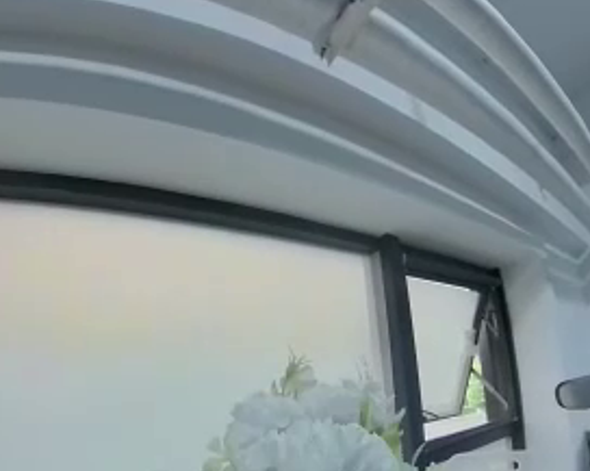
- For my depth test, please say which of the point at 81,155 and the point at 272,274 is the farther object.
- The point at 272,274.
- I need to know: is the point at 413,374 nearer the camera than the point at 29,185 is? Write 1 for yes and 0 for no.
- 0
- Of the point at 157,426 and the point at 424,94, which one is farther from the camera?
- The point at 424,94.
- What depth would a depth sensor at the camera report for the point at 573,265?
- About 66.3 inches.
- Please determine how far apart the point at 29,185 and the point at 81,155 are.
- About 7.2 inches.
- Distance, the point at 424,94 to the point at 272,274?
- About 28.1 inches.
